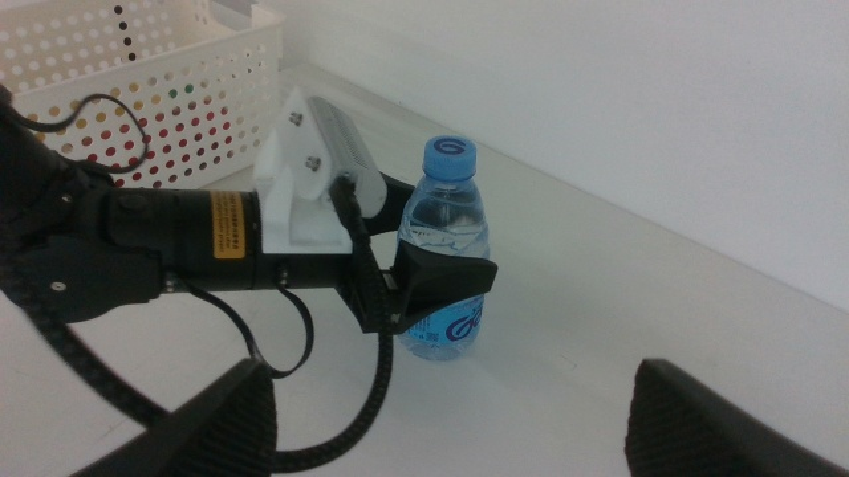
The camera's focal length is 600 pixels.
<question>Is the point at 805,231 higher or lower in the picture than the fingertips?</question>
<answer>Higher.</answer>
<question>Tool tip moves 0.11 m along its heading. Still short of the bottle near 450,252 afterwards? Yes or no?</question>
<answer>Yes.</answer>
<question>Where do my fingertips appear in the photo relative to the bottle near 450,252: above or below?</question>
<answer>Below.</answer>
